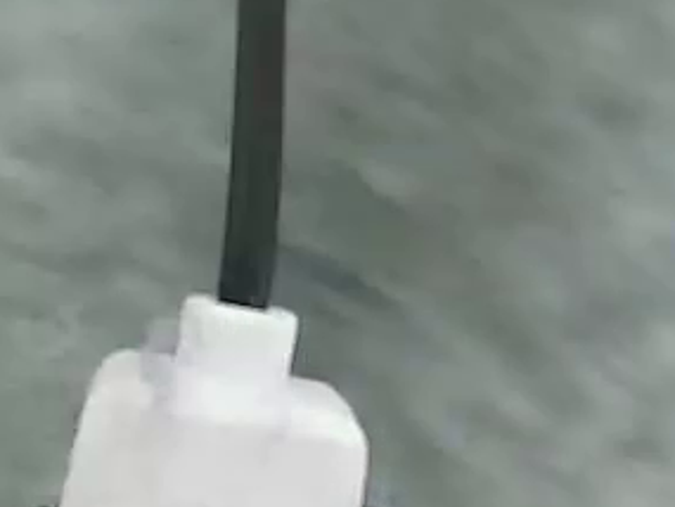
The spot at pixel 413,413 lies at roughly 19.6 cm from the camera.
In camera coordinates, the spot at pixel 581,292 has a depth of 20.4 cm.
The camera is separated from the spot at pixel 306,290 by 19.3 cm.
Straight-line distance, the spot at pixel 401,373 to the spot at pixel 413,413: 0.8 cm.
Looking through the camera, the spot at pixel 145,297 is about 18.6 cm away.
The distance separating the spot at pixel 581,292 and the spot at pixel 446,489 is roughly 4.4 cm.
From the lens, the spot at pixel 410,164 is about 19.8 cm away.
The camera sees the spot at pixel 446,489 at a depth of 19.7 cm.
